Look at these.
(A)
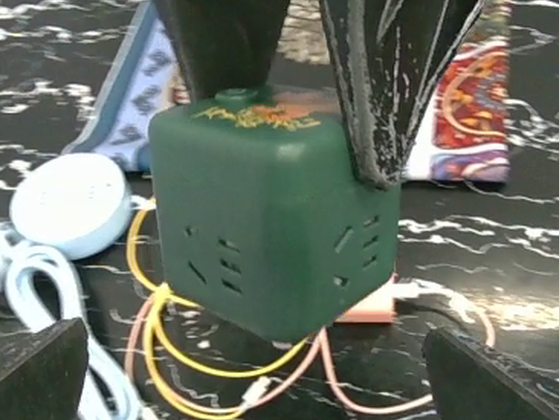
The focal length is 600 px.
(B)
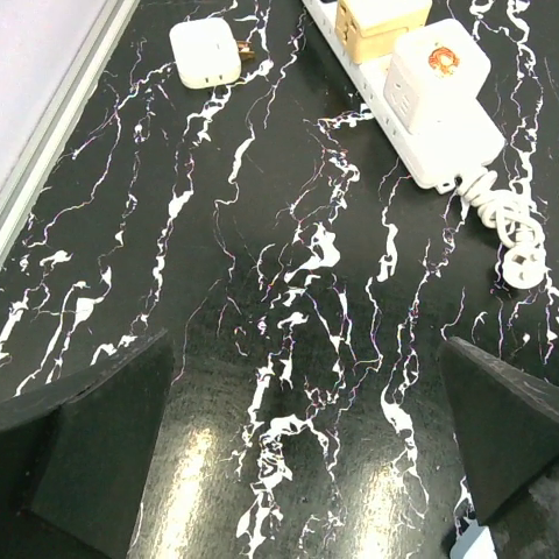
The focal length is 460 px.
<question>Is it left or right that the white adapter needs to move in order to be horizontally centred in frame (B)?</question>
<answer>Left.</answer>
